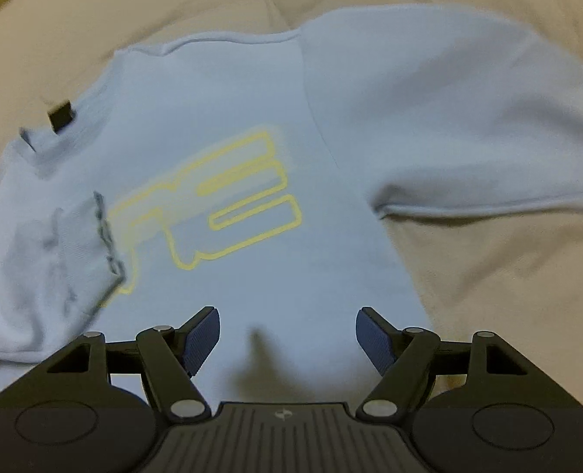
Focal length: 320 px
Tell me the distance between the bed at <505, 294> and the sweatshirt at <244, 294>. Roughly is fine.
roughly 8 in

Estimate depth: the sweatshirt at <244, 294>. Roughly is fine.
roughly 9 in

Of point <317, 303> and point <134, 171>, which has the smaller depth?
point <317, 303>

